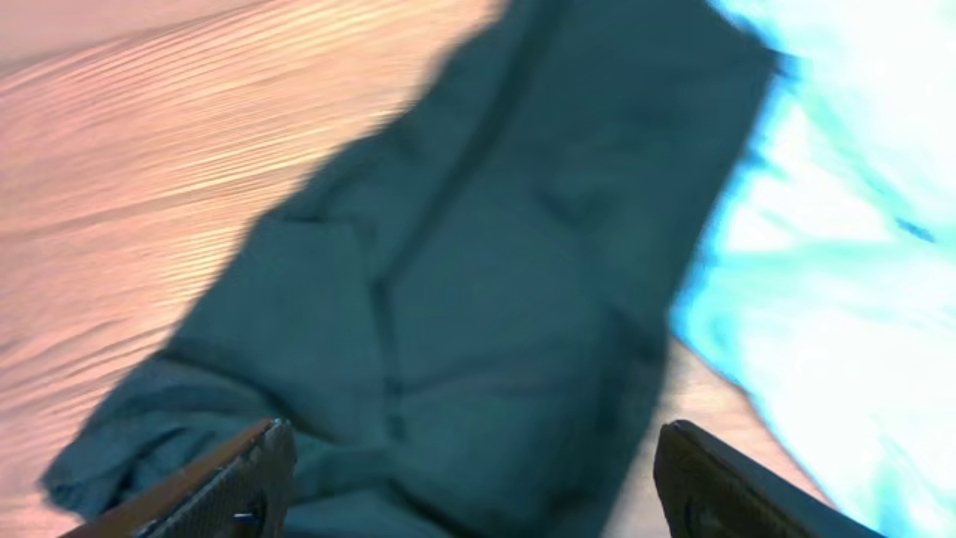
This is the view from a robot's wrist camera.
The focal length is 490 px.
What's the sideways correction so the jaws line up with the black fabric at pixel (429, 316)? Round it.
left by 3 centimeters
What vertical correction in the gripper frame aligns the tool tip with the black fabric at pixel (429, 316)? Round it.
down by 10 centimeters
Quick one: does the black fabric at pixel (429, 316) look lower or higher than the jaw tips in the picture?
higher
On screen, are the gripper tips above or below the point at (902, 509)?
above
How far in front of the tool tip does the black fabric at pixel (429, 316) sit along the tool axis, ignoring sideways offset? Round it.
22 centimeters
